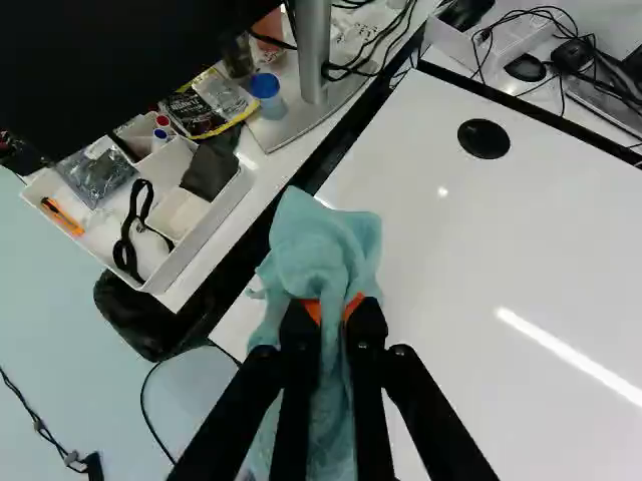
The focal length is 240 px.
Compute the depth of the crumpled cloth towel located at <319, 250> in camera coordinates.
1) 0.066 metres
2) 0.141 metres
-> 2) 0.141 metres
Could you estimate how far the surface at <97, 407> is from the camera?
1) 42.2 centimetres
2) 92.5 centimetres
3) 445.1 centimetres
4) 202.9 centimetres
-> 2) 92.5 centimetres
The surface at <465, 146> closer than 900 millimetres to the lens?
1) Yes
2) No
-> 1) Yes
